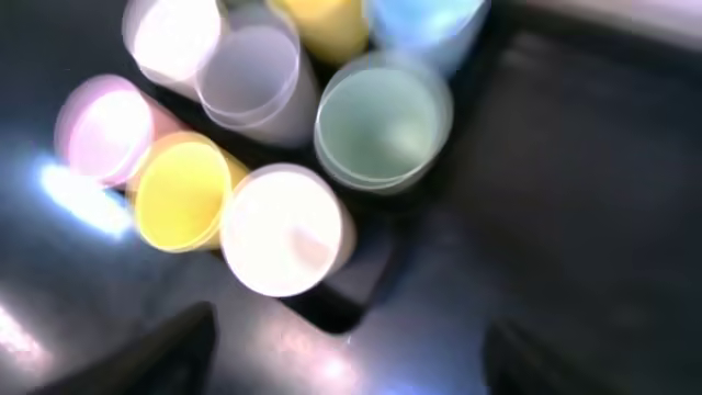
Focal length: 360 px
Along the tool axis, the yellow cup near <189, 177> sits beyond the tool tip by 15.1 centimeters.
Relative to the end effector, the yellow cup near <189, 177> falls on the left.
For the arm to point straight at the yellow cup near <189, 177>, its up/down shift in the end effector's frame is 2.5 centimeters down.
